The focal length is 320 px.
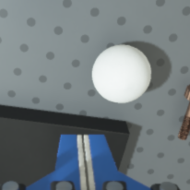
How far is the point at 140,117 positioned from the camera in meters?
0.287

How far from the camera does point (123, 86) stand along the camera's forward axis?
222 mm

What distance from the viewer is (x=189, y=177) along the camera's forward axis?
0.327 m

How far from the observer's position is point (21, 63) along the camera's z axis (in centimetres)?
25.2
